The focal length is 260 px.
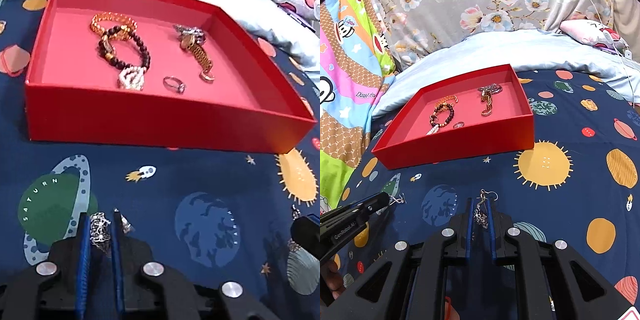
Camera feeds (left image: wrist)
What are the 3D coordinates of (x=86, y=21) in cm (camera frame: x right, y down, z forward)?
(-8.2, -17.0, 27.0)

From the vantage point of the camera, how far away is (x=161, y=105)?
151 mm

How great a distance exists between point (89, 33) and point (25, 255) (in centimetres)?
24.2

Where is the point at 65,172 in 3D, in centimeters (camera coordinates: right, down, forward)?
(-5.9, 0.8, 15.2)

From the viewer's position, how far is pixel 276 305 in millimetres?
153

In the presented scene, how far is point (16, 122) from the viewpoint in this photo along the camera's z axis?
0.523ft

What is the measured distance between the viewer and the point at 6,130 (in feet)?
0.50

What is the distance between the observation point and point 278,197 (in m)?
0.21

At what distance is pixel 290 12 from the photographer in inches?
32.51

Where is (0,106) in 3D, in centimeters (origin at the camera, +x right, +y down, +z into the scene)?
(-11.9, -4.2, 16.2)

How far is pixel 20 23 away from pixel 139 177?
238mm

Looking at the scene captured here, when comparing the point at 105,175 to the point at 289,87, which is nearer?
the point at 105,175

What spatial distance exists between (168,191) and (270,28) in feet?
1.49

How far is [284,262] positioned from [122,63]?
0.741ft

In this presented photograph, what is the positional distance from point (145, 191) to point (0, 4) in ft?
1.06

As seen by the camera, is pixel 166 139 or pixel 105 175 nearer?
pixel 105 175

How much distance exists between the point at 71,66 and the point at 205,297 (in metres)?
0.21

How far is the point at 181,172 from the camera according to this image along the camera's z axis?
185mm

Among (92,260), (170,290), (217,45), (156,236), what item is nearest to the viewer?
(170,290)

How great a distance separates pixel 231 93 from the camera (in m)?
0.28

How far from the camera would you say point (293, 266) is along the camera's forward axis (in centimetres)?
17.6

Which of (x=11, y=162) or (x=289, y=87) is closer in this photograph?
(x=11, y=162)

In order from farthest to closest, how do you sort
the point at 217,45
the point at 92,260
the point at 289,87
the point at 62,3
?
the point at 217,45 > the point at 62,3 > the point at 289,87 > the point at 92,260
